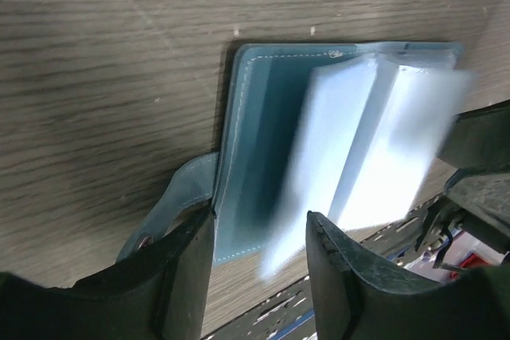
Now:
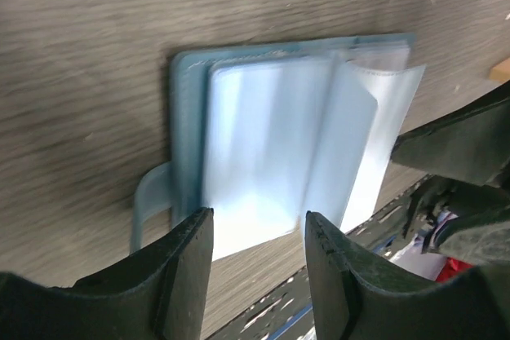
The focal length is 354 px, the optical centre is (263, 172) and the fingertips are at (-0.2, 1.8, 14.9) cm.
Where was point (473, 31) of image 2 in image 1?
out of view
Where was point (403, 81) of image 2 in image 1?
[449, 85]
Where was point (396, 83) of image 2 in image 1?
[442, 86]
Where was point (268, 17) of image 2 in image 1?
[333, 13]
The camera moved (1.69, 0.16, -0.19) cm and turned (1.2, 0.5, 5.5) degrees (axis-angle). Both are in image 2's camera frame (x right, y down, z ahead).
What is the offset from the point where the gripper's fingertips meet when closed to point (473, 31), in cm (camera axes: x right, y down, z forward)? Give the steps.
In image 1: out of view, so can't triangulate
Estimated depth ~ 27.4 cm
Right of the camera ~ 16.5 cm
Down from the camera ~ -11.1 cm
Offset = (right, down, depth) - fingertips = (16.5, -11.1, 27.4) - (-0.2, 1.8, 14.9) = (16.7, -12.9, 12.5) cm
If I closed now, would that point be between the fingertips? no
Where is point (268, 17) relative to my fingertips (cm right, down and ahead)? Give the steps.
In image 1: (333, 13)
Lens distortion: small
Corrected for the turn = (333, 13) rotated by (-1.2, -0.5, -5.5) degrees = (314, 16)
Parallax in x = 314 - 268 = 46 px
Pixels from centre = 314 - 263 = 51 px
Depth = (focal length * move right - pixels from centre * move ahead) / parallax = (354 * 1.69 - 51 * (-0.19)) / 46 = (598.26 - (-9.69)) / 46 = 607.95 / 46 = 13.2 cm
Right of the camera = (x - centre x) * depth / focal length = (268 - 263) * 13.2 / 354 = 0.2 cm
Down from the camera = (y - centre y) * depth / focal length = (17 - 172) * 13.2 / 354 = -5.8 cm
Offset = (right, down, depth) - fingertips = (0.2, -5.8, 13.2) - (-0.2, 1.8, 14.9) = (0.4, -7.6, -1.7) cm
If I closed now, would that point be between the fingertips? no
